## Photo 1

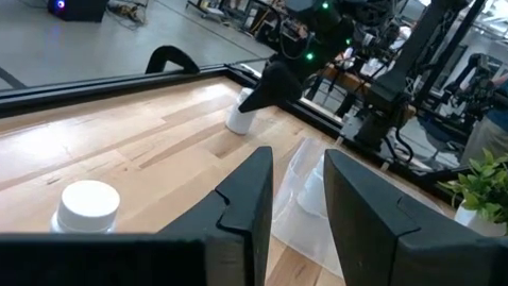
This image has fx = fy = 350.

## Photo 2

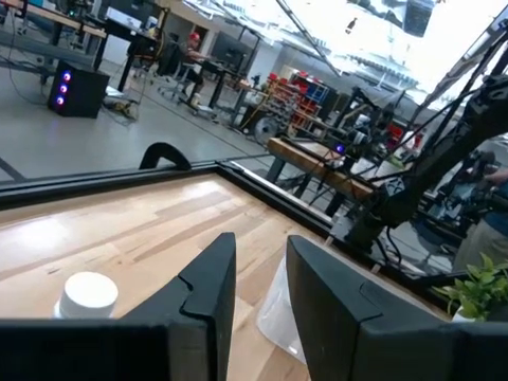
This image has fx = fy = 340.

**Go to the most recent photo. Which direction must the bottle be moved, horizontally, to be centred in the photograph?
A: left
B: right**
B

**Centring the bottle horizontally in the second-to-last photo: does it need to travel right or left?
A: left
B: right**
B

